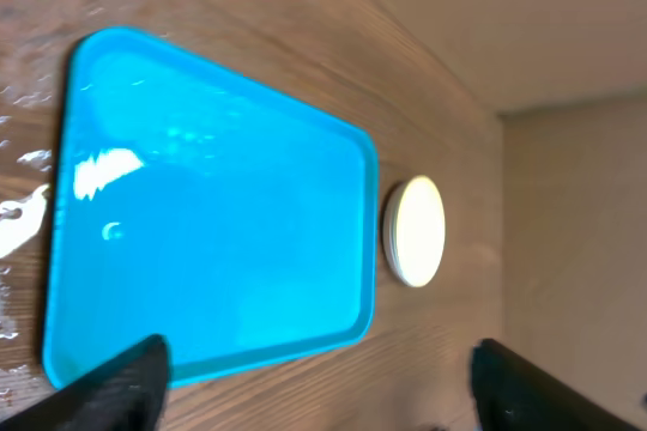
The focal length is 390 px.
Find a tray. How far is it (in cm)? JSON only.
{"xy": [215, 241], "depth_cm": 39.1}
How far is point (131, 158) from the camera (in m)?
0.331
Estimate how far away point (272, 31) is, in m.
0.458
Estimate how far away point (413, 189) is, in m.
0.653
